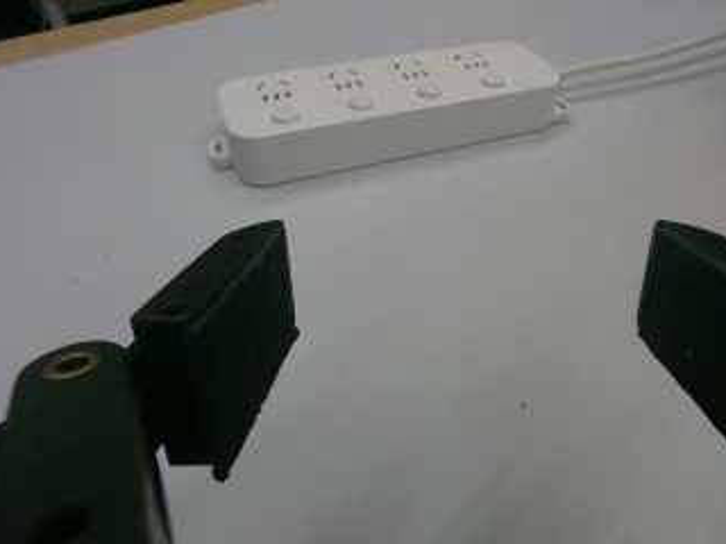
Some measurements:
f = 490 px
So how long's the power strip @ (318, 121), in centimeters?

19.2 centimeters or so.

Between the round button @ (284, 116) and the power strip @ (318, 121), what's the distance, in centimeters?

Around 1.8 centimeters, point to point.

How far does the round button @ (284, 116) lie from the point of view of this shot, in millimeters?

259 millimeters or so.

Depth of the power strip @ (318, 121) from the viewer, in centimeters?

26.1 centimeters, roughly.

